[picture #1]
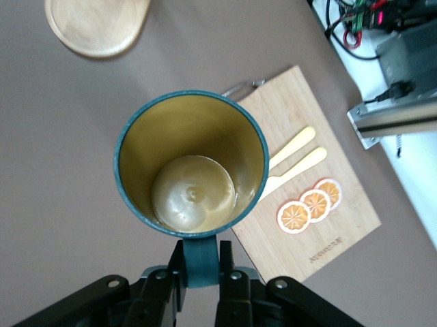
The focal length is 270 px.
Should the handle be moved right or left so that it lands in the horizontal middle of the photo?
Left.
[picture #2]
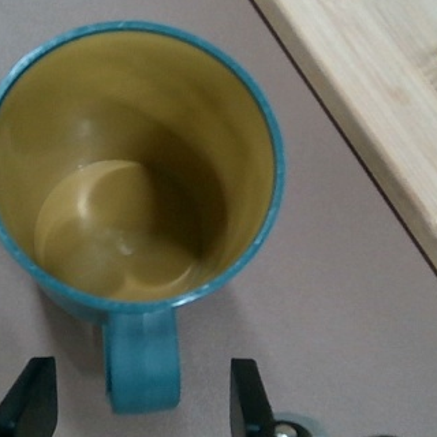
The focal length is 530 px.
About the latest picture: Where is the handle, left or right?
Left.
